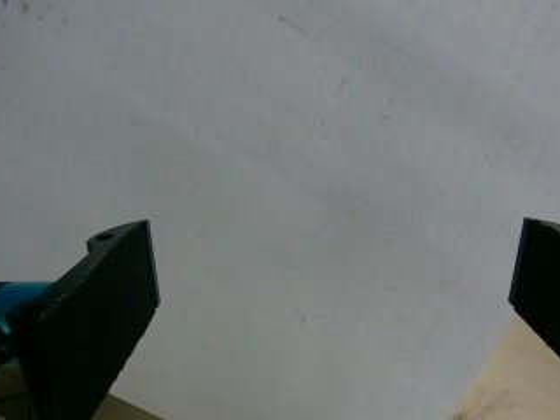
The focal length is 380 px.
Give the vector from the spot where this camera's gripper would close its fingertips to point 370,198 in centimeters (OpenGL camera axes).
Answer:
(3.6, 1.2, -9.0)

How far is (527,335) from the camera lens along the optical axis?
227 mm

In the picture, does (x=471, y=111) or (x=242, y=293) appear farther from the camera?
(x=242, y=293)

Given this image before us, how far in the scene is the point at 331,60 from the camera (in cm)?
19.3

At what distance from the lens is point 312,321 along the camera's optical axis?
0.708 ft

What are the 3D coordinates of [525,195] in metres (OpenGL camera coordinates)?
(0.130, 0.008, -0.196)

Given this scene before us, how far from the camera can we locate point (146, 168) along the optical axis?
0.21 meters

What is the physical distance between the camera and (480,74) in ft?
0.62

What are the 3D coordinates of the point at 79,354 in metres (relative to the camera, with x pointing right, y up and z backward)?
(-0.035, -0.025, -0.067)

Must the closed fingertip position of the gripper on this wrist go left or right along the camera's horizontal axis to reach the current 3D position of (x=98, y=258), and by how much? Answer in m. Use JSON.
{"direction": "left", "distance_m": 0.048}

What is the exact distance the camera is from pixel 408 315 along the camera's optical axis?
211mm

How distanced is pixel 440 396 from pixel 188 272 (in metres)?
0.16

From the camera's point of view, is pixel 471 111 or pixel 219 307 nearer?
pixel 471 111

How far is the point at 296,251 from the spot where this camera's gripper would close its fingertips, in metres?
0.10

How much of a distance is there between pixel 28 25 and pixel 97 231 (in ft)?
0.38

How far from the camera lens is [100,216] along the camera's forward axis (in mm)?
216

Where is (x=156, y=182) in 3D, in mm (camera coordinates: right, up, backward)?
(-67, 15, -211)

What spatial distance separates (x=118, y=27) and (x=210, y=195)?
9.9cm

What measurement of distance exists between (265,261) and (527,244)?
0.14 meters

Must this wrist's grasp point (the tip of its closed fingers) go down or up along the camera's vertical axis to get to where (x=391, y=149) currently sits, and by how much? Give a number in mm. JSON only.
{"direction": "up", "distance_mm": 38}

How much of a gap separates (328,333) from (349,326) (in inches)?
0.50

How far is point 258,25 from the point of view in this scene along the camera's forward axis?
0.634 feet

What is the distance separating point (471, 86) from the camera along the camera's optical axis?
190 mm
